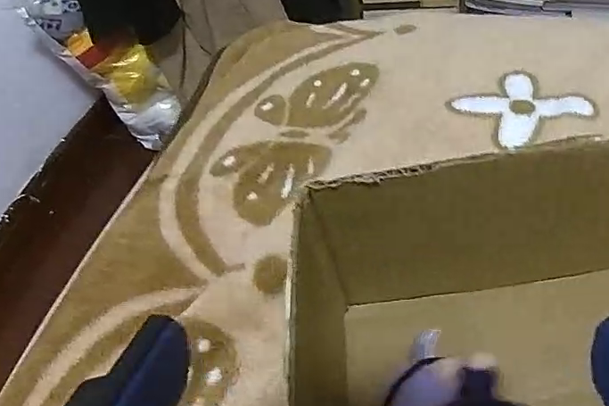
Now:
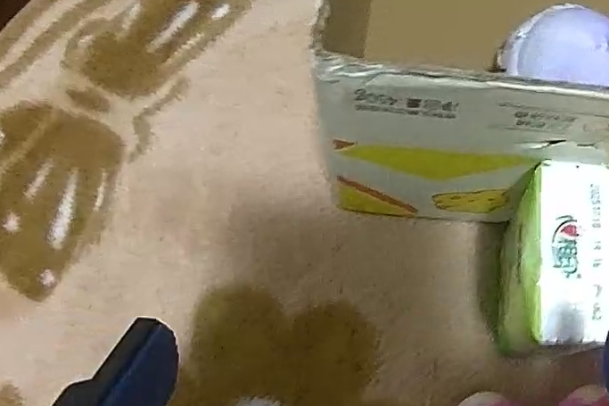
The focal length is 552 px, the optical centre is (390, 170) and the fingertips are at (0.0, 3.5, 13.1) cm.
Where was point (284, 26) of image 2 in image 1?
[272, 394]
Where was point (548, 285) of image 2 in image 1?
out of view
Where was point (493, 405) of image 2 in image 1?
out of view
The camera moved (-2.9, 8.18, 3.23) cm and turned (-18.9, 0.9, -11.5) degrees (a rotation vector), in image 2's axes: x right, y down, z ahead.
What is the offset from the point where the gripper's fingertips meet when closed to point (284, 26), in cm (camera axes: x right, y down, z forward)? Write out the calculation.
Match in image 1: (272, 394)
Lens distortion: too large to triangulate
Depth by eye ~ 26.8 cm
Right of the camera ~ -5.3 cm
Down from the camera ~ -7.3 cm
From the fingertips = (right, down, depth) - fingertips = (-5.3, -7.3, 26.8) - (0.0, 3.5, 13.1) = (-5.3, -10.8, 13.7) cm
Would the fingertips close on that exact spot? no
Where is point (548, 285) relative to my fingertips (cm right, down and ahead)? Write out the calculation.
Match in image 1: out of view, so can't triangulate
Depth by eye ~ 14.5 cm
Right of the camera ~ 4.3 cm
Down from the camera ~ 3.2 cm
From the fingertips = (right, down, depth) - fingertips = (4.3, 3.2, 14.5) - (0.0, 3.5, 13.1) = (4.3, -0.3, 1.4) cm
Would the fingertips close on that exact spot? maybe
